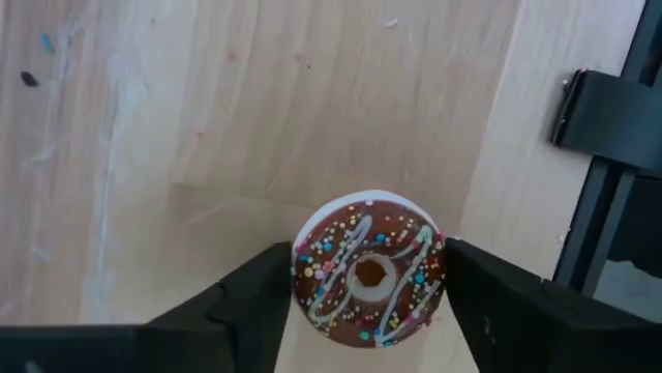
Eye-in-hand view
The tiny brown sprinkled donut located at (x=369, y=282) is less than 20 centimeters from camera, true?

yes

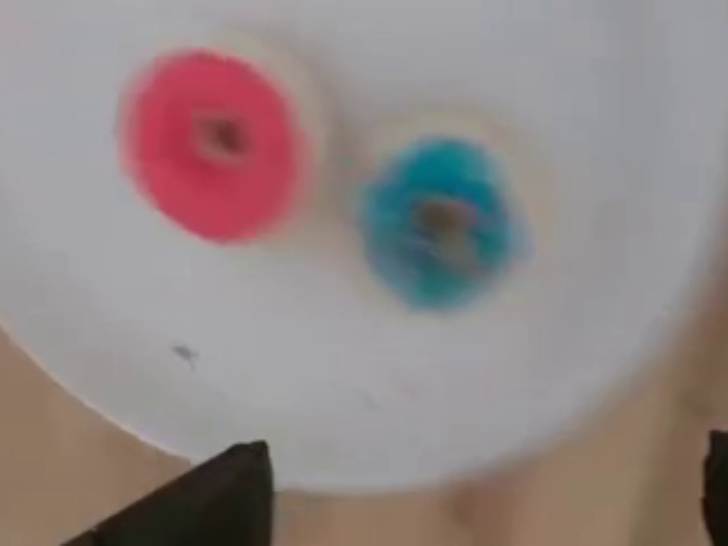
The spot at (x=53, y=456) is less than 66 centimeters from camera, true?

yes

